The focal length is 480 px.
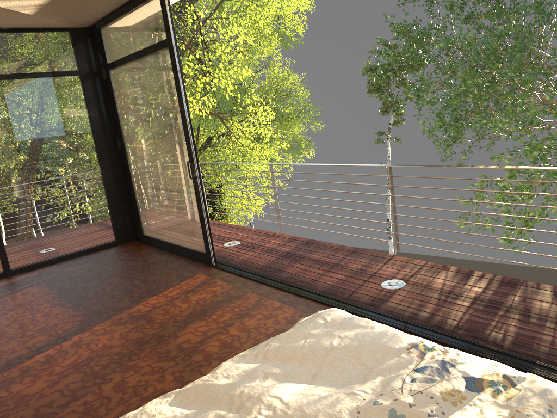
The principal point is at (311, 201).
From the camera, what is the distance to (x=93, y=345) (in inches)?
124

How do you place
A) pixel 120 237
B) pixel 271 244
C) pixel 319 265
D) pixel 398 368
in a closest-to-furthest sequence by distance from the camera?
pixel 398 368 → pixel 319 265 → pixel 271 244 → pixel 120 237

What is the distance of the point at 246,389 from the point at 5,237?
4704 mm

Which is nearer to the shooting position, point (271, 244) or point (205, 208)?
point (205, 208)

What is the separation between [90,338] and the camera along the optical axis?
3.26 metres

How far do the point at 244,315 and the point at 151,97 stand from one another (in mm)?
2460

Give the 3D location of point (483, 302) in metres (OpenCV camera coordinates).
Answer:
(1.07, 0.63, 3.01)

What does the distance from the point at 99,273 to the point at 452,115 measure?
6.44 metres

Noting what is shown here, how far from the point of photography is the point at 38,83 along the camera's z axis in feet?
16.7

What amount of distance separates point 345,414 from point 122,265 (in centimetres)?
420

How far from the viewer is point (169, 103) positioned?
4.35 m

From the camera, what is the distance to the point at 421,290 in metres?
3.30

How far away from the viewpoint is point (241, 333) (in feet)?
9.95

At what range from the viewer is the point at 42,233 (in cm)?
520

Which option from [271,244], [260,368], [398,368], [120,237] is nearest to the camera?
[398,368]

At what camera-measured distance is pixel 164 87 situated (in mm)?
4355

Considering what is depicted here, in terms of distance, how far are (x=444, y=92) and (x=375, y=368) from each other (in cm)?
790

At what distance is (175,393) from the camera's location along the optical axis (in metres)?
1.43

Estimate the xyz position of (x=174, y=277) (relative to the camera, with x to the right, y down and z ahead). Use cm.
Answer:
(-123, 68, 428)

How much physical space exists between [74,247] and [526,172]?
5.85 meters

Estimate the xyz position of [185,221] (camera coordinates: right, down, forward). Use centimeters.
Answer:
(-124, 19, 468)

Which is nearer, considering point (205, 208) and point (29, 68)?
point (205, 208)

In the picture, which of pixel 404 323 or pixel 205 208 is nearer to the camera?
pixel 404 323
